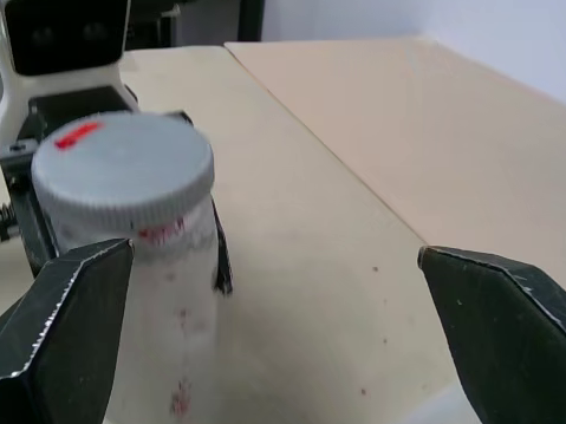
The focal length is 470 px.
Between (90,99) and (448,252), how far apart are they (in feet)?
0.476

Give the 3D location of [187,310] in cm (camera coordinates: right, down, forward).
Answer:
(-2.9, 3.0, 14.1)

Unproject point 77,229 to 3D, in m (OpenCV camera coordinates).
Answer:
(-0.052, 0.004, 0.114)

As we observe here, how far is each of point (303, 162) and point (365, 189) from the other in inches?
2.68

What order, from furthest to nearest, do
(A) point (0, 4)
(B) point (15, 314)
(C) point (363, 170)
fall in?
(C) point (363, 170) > (A) point (0, 4) > (B) point (15, 314)

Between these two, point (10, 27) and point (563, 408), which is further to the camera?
point (10, 27)

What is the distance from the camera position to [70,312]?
65mm

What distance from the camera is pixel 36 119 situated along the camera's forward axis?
0.544ft

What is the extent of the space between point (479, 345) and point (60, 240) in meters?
0.103

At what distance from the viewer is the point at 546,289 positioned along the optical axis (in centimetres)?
7.4

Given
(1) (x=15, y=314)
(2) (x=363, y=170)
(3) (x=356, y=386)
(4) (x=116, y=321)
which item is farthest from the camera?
(2) (x=363, y=170)

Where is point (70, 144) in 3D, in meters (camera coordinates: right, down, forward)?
(-0.059, -0.019, 0.125)

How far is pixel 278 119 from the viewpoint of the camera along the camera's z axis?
0.539 metres

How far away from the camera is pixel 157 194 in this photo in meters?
0.114

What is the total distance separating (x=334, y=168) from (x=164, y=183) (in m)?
0.361

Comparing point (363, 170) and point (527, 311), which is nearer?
point (527, 311)

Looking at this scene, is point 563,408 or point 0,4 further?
point 0,4

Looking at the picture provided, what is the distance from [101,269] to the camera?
0.079m

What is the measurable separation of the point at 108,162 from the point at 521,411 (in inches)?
4.13

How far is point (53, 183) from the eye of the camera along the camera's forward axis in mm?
113

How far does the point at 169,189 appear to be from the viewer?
11.6 centimetres

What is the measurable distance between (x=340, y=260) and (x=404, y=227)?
0.078 m

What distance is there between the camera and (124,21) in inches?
6.39
